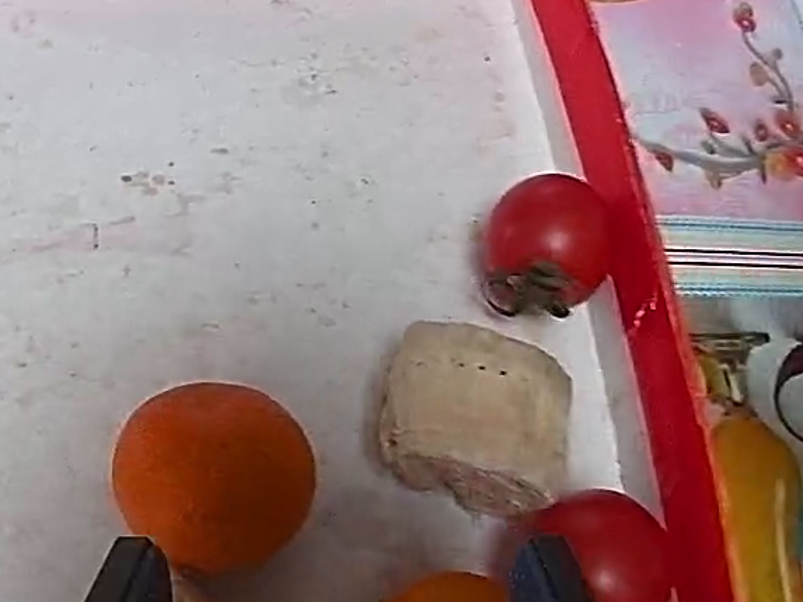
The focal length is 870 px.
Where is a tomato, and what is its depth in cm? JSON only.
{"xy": [548, 227], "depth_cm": 17.6}
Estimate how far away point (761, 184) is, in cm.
22.1
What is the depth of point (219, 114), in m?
0.210
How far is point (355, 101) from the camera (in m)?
0.217
